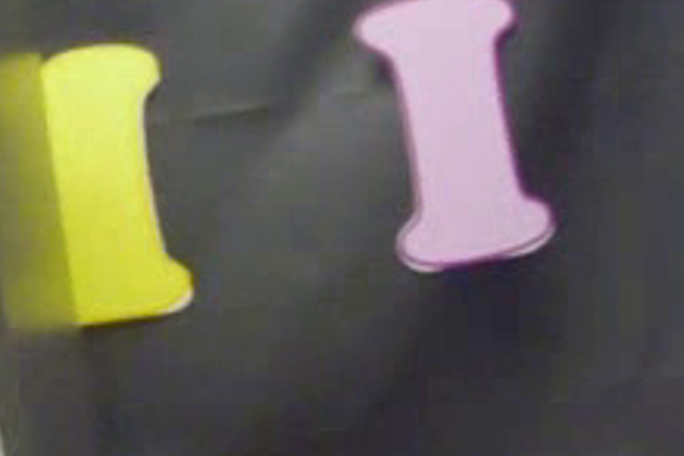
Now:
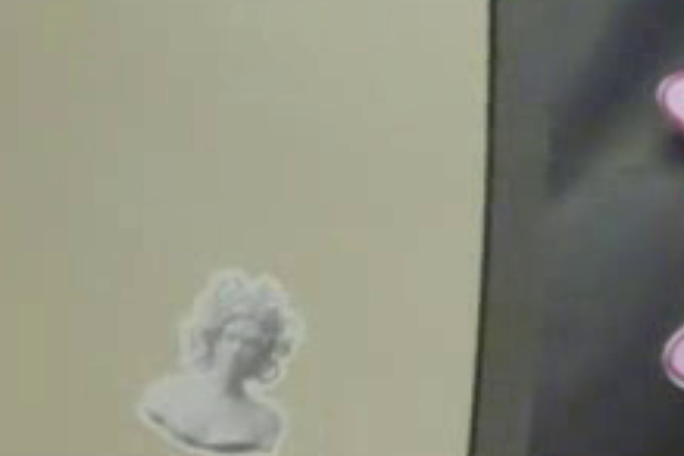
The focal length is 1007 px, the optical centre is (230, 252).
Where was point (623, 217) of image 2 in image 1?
[345, 136]
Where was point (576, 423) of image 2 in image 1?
[334, 312]
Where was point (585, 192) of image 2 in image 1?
[306, 121]
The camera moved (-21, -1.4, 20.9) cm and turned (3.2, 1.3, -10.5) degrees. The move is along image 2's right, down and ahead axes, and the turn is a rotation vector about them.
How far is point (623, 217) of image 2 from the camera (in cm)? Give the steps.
Same point in image 1: (345, 136)
Lens distortion: too large to triangulate
Depth by eye: about 74.7 cm
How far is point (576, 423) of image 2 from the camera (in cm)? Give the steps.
Same point in image 1: (334, 312)
Lens distortion: too large to triangulate
Depth by eye: about 72.9 cm
